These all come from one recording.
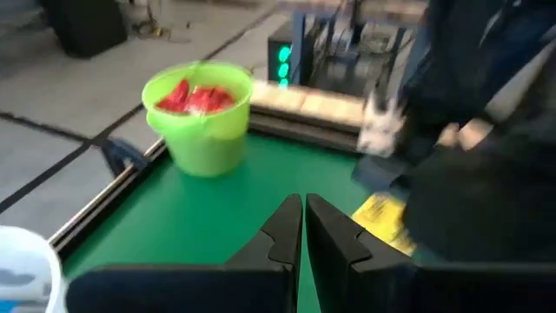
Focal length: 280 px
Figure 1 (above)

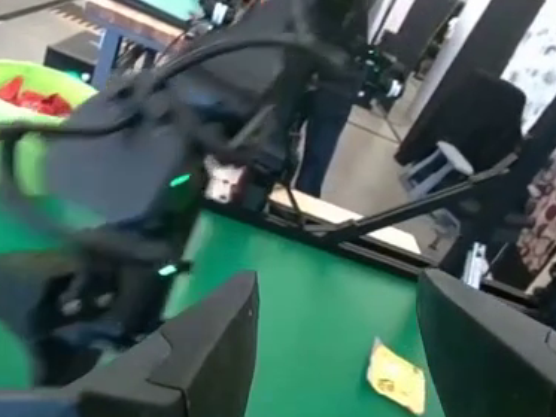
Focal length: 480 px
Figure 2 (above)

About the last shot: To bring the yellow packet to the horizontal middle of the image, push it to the left.
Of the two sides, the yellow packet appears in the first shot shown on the right.
